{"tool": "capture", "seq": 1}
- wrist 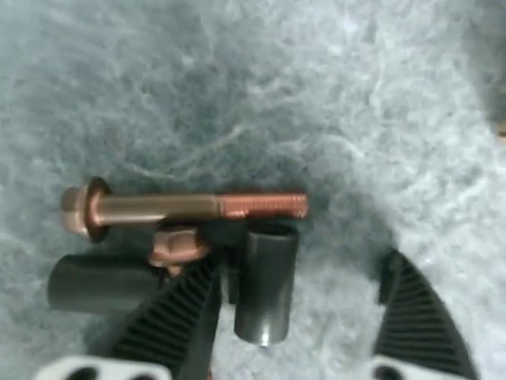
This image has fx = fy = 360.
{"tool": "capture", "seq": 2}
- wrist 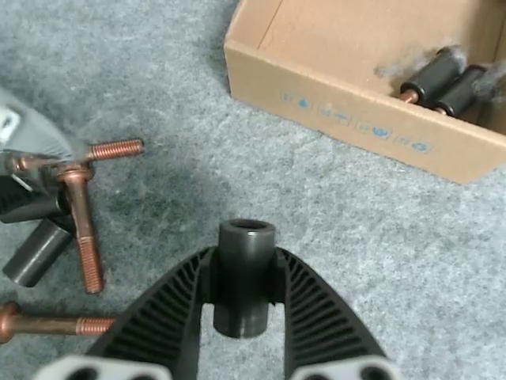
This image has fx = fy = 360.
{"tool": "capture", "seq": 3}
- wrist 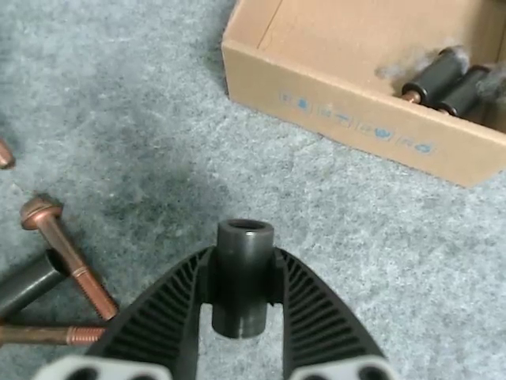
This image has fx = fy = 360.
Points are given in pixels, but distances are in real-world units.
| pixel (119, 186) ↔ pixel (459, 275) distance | 7 inches |
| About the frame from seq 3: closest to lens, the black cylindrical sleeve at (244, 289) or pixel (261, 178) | The black cylindrical sleeve at (244, 289) |
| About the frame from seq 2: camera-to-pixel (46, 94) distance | 9 inches |
